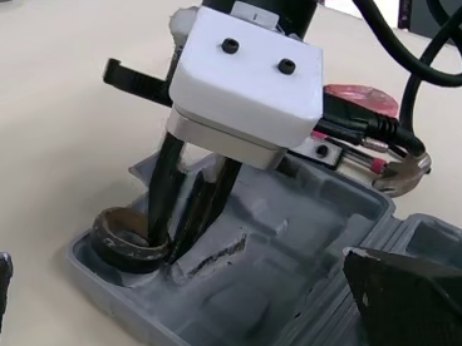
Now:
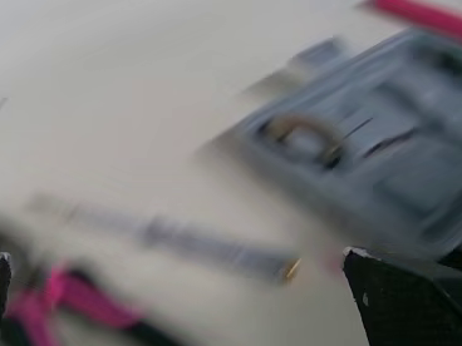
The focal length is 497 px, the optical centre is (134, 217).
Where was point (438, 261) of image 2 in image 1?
out of view
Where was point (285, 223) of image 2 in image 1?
out of view
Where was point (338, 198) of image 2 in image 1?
[161, 323]
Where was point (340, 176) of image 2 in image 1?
[168, 296]
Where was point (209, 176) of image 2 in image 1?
[36, 301]
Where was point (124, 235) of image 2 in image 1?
out of view
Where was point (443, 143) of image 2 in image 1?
[270, 252]
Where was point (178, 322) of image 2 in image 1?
out of view
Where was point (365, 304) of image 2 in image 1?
on the gripper
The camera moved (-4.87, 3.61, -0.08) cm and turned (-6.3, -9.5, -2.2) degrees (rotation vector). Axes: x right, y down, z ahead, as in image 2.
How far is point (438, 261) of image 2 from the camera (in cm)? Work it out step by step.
Same point in image 1: out of view, so can't triangulate
Depth ≈ 21.4 cm
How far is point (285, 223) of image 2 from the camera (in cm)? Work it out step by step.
Same point in image 1: out of view, so can't triangulate
Depth ≈ 24.2 cm
